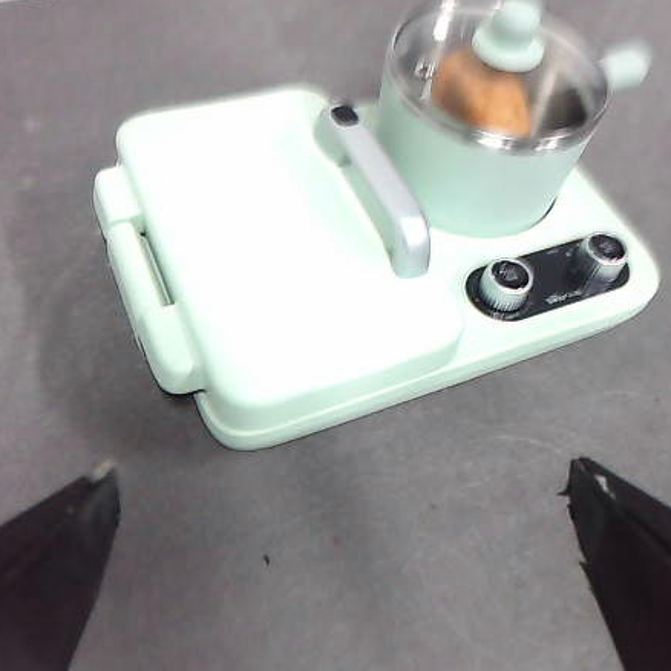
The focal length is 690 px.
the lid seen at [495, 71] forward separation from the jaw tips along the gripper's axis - 0.390 meters
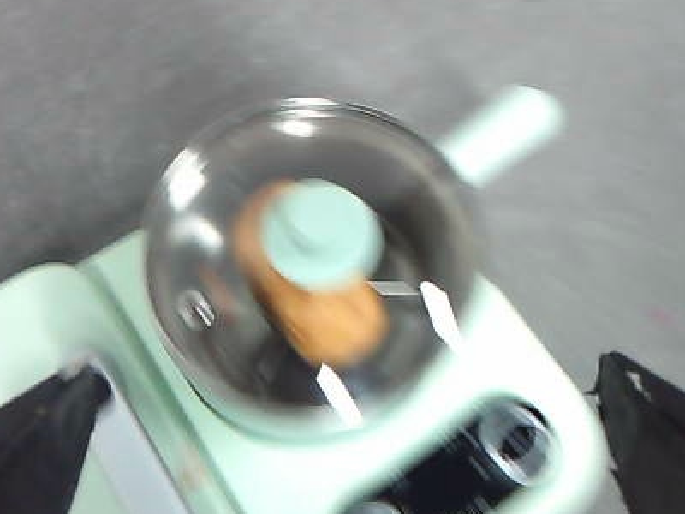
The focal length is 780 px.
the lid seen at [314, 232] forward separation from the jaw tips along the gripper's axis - 0.191 meters
